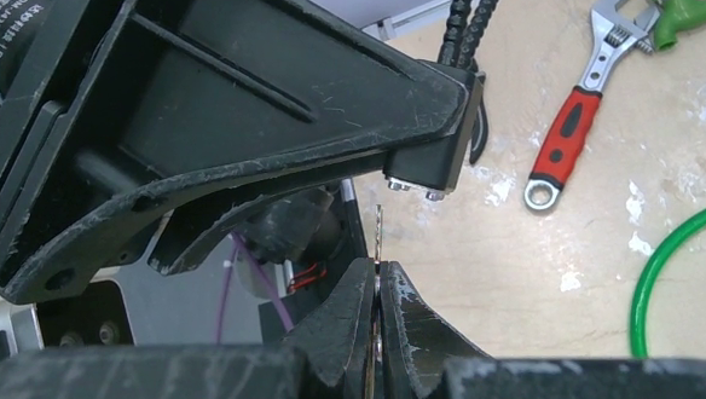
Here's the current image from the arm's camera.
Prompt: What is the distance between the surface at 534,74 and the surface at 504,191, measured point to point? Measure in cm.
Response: About 13 cm, straight-line.

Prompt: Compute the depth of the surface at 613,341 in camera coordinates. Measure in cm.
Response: That's 43 cm.

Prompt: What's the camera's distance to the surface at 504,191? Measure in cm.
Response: Depth: 51 cm.

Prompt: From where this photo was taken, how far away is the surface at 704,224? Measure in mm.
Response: The camera is 430 mm from the surface at 704,224.

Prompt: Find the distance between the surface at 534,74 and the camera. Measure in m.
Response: Close to 0.54 m.

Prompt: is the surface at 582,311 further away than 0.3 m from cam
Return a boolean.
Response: true

